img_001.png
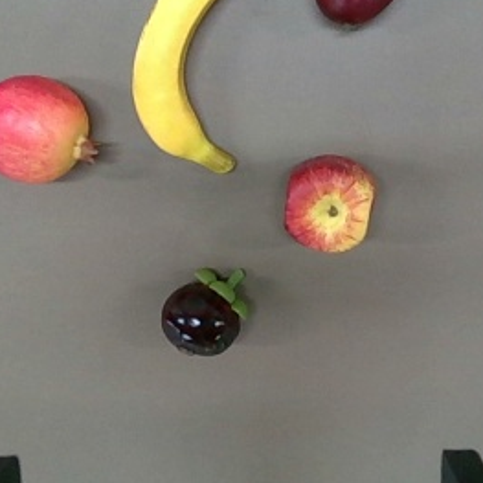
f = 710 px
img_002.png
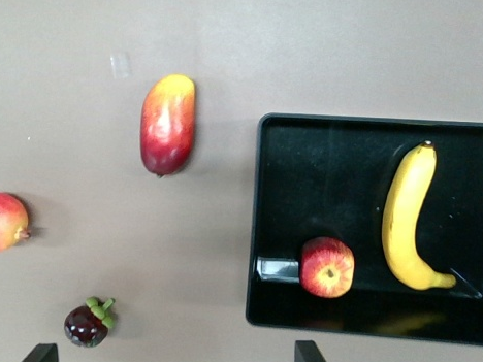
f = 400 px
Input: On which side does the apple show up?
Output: Right
